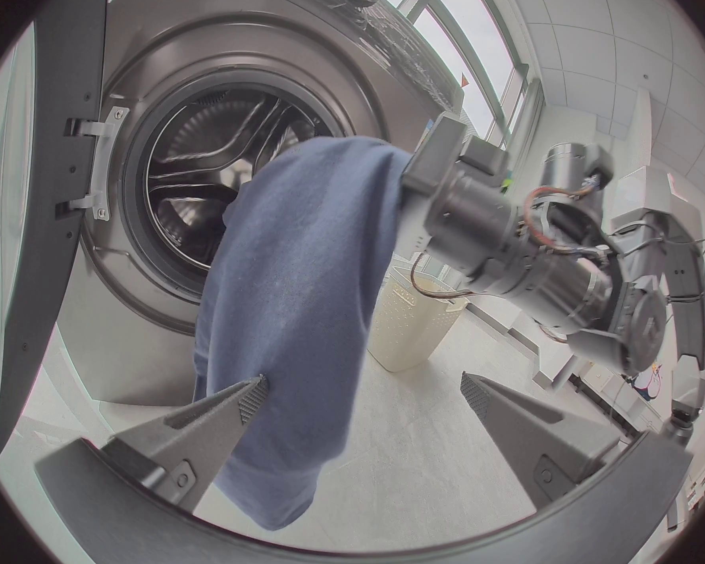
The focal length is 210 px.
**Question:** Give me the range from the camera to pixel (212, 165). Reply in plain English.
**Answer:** The scene depth at pixel (212, 165) is 0.378 m.

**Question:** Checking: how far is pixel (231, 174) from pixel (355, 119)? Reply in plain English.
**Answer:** Taking depth into account, pixel (231, 174) and pixel (355, 119) are 0.339 m apart.

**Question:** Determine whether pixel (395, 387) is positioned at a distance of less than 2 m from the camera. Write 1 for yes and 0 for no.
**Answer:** 1

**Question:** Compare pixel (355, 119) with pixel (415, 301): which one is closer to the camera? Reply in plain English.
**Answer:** In this photo, of pixel (355, 119) and pixel (415, 301), the one closer to the camera is pixel (355, 119).

